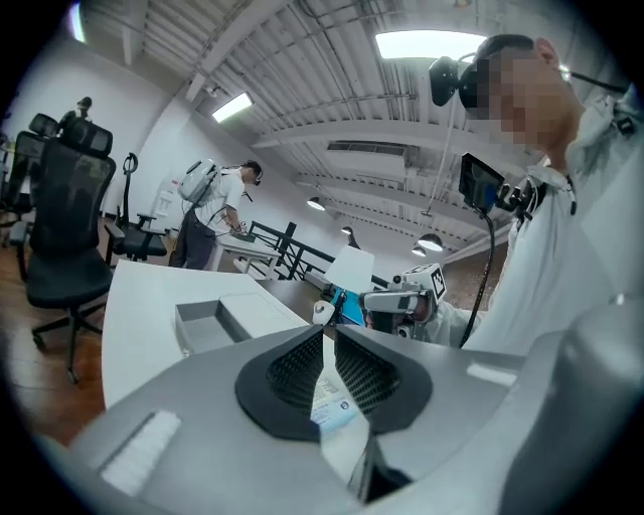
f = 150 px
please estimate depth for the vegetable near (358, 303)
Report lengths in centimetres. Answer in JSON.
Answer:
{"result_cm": null}
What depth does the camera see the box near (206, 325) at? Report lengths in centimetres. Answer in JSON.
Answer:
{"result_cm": 32.1}
